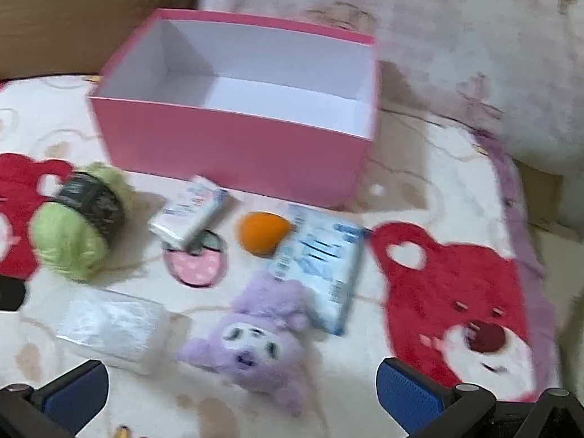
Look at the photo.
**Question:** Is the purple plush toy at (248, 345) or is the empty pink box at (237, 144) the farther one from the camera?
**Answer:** The empty pink box sits farther back.

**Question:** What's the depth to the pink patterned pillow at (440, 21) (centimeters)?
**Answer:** That's 41.4 cm.

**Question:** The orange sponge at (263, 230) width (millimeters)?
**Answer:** Approximately 46 mm.

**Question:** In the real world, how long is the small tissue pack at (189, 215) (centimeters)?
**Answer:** around 8.4 cm

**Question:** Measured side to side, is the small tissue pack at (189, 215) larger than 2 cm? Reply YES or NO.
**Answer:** YES

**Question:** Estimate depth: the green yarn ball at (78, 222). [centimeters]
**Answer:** 37.1 cm.

